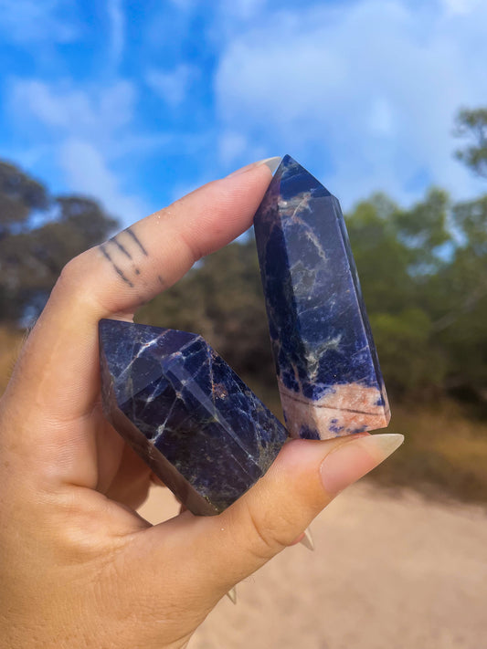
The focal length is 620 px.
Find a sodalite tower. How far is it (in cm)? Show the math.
Position in the image: (317, 311)
Opposite edges: (284, 158), (342, 434)
Size in the image = √((342 - 284)² + (434 - 158)²) = 282 px
True size ≈ 7.3 cm
Depth = focal length × true size / size in the image = 620 × 7.3 / 282 = 16.0 cm
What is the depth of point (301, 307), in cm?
15.9
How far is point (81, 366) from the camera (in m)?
0.153
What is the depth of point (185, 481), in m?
0.144
